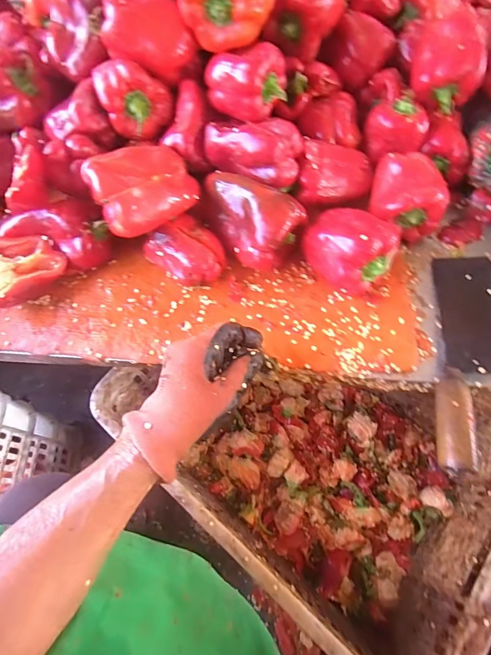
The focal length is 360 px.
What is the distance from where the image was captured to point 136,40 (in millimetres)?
383

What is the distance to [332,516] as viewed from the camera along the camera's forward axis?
600 mm

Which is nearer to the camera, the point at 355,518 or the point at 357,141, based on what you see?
the point at 357,141

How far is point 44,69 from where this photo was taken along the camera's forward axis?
467 mm

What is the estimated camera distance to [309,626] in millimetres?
382

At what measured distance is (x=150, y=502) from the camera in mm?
637

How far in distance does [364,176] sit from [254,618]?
0.50 m

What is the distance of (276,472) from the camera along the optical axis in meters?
0.61

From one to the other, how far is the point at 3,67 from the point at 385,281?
512 mm

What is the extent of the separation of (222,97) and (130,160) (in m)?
0.13

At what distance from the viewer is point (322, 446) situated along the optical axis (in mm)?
638

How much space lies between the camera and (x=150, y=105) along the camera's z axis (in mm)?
421

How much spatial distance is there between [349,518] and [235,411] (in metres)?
0.25

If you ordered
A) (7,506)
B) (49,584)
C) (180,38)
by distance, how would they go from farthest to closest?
(180,38) > (7,506) > (49,584)

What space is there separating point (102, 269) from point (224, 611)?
1.271ft

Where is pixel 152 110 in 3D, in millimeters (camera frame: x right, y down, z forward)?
(-110, -260, 422)

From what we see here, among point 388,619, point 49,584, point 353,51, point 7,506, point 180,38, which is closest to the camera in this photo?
point 49,584

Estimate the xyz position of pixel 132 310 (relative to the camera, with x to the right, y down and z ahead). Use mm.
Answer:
(-126, -20, 410)

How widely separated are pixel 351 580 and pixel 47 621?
0.46m

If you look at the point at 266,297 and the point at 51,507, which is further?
the point at 266,297

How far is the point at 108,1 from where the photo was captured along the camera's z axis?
37.6 cm

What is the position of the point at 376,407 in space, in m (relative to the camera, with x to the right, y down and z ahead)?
(0.236, 0.142, 0.656)
